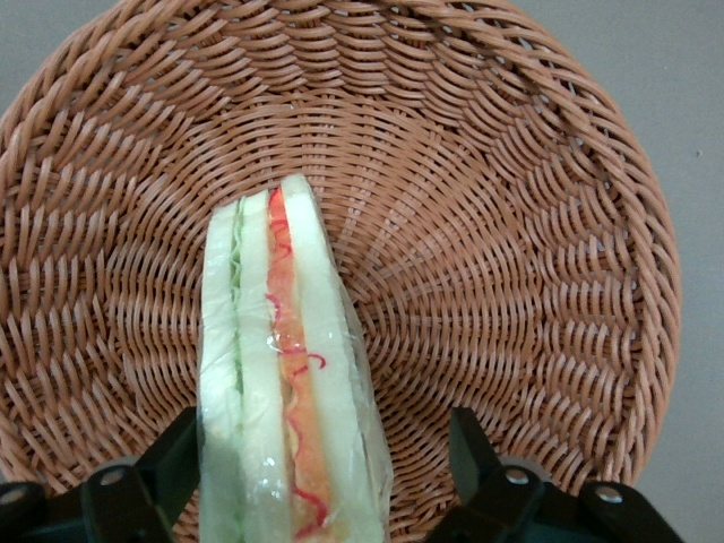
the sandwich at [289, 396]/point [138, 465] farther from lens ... sandwich at [289, 396]
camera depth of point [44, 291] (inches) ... 8
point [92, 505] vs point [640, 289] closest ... point [92, 505]
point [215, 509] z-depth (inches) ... 5
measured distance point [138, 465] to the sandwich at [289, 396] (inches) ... 2
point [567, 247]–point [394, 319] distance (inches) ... 3
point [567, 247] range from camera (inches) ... 8
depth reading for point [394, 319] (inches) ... 9
